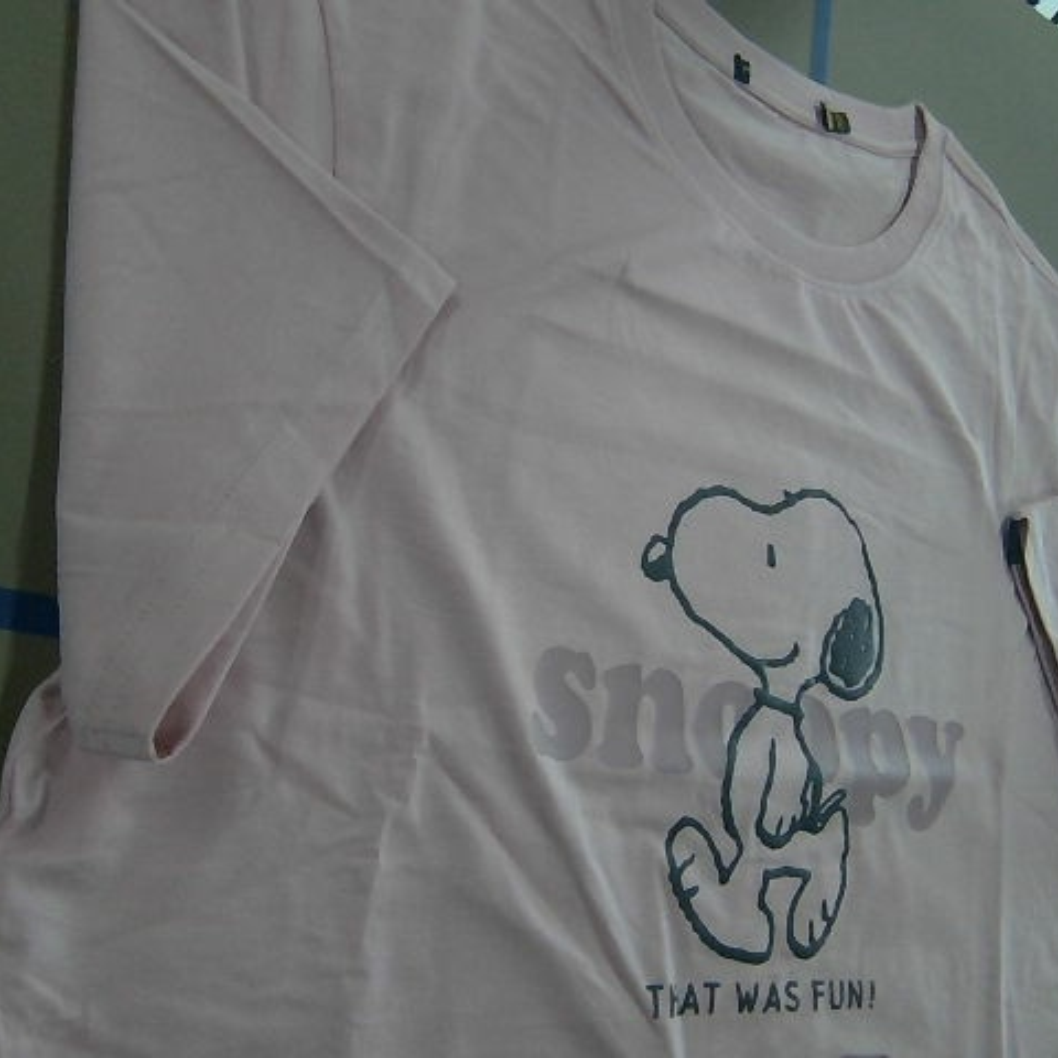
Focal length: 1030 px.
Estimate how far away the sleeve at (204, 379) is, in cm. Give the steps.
Real span ≈ 9.1 cm
Opposite edges: (64, 374), (388, 387)
Apparent span = sqrt((388 - 64)^2 + (387 - 374)^2) = 324 px
Depth = focal length * real span / apparent span = 1030 * 9.1 / 324 = 28.9 cm
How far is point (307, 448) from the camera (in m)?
0.294
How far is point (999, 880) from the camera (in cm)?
42.2
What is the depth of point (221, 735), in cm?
27.1
